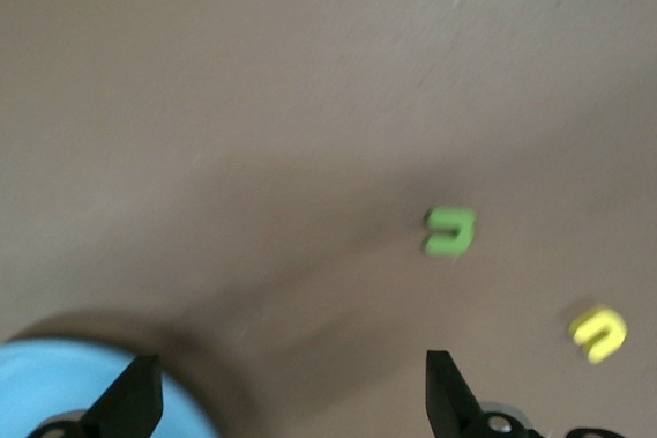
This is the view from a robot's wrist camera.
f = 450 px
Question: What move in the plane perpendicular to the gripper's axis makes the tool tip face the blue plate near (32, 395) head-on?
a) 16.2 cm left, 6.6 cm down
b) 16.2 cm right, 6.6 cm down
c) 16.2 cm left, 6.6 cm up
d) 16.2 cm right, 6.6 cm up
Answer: a

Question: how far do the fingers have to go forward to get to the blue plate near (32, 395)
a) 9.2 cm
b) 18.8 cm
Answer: a

